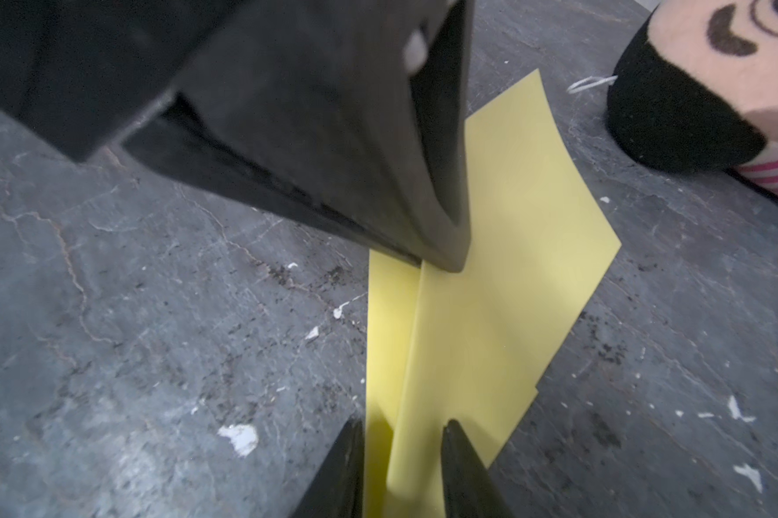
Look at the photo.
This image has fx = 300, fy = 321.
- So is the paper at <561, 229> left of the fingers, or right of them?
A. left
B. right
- B. right
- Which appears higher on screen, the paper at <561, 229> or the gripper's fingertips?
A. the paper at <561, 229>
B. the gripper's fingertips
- A. the paper at <561, 229>
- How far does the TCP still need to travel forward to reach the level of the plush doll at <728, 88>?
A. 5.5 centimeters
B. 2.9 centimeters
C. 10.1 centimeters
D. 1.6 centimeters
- C. 10.1 centimeters
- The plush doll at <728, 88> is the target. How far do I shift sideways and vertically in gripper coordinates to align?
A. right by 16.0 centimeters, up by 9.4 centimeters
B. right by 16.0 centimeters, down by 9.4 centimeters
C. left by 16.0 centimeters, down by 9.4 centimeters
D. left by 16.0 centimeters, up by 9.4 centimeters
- A. right by 16.0 centimeters, up by 9.4 centimeters
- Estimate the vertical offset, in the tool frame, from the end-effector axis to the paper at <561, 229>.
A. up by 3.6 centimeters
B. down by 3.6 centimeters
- A. up by 3.6 centimeters
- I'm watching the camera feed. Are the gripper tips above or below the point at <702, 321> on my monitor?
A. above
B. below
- B. below
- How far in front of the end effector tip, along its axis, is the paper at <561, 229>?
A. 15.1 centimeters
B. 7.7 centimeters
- B. 7.7 centimeters
